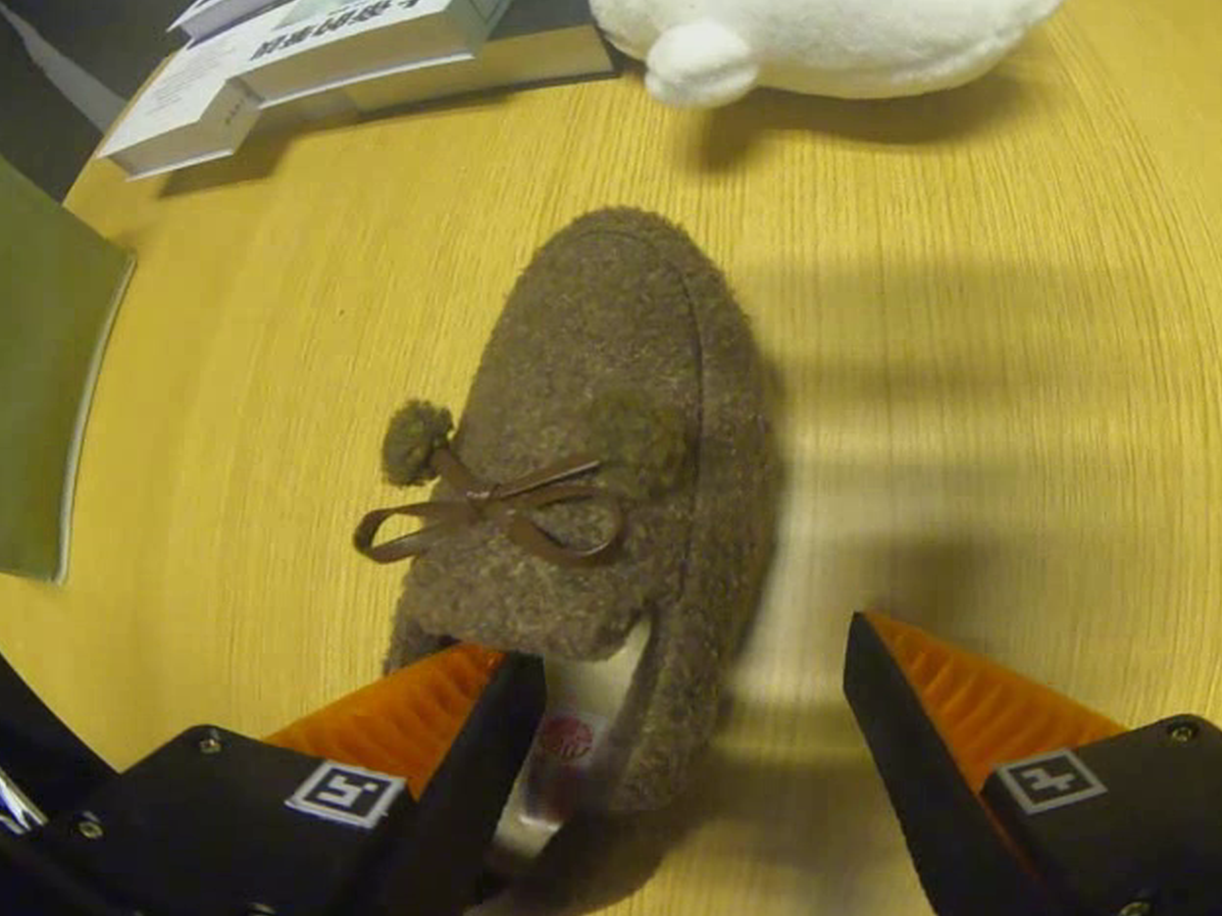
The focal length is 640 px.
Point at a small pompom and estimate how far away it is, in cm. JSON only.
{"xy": [640, 430], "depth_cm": 14.3}
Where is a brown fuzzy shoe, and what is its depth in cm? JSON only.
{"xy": [587, 544], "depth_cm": 13.5}
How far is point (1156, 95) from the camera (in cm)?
21.0
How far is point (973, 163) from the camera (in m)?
0.22
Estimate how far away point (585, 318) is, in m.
0.16
